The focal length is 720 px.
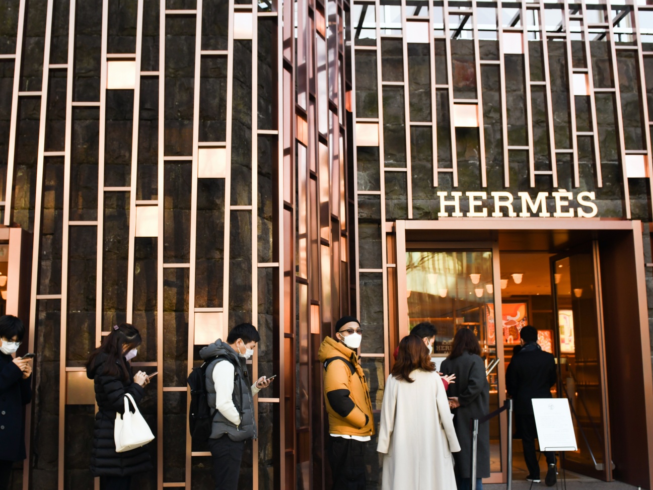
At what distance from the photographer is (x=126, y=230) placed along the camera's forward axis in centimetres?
602

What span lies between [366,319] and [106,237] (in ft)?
9.76

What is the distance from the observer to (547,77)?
322 inches

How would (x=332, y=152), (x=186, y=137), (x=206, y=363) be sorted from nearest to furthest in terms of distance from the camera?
(x=206, y=363)
(x=186, y=137)
(x=332, y=152)

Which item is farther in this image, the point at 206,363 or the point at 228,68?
the point at 228,68

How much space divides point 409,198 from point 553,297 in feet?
8.80

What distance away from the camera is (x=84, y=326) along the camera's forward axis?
5863mm

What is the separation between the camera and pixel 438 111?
8.12 meters

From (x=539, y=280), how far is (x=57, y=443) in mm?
6330

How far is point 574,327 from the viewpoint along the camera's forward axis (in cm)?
901

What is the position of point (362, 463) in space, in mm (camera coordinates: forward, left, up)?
(5555, -273, -1684)

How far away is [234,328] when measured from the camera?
5327 millimetres

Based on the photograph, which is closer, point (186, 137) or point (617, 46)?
point (186, 137)

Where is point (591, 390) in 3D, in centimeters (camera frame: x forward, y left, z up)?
(863, -307, -170)

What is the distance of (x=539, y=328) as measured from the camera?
9.66m

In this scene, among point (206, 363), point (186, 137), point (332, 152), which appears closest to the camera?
point (206, 363)

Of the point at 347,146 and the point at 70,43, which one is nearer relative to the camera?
the point at 70,43

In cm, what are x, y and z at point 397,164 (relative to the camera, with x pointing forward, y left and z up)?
(800, -77, 87)

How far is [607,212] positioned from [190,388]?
513 centimetres

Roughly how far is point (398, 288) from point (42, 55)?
4198mm

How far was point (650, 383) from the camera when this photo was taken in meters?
7.73

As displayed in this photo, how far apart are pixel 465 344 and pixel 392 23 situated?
3726mm

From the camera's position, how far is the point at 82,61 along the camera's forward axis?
20.9 ft
